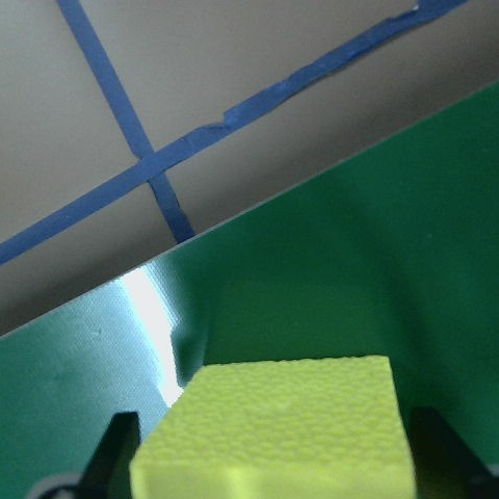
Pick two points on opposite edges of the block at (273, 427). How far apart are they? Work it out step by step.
Actual size ~ 6.1 cm
Edges: (158, 427), (403, 427)
Size in the image = 403 - 158 = 245 px
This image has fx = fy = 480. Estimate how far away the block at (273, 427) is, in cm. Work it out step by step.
Distance = focal length * actual size / size in the image = 480 * 6.1 / 245 = 12.0 cm
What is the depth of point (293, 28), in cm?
20.5
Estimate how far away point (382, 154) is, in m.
0.140
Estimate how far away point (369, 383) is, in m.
0.132
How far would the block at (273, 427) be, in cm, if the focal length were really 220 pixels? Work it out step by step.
Distance = focal length * actual size / size in the image = 220 * 6.1 / 245 = 5.5 cm
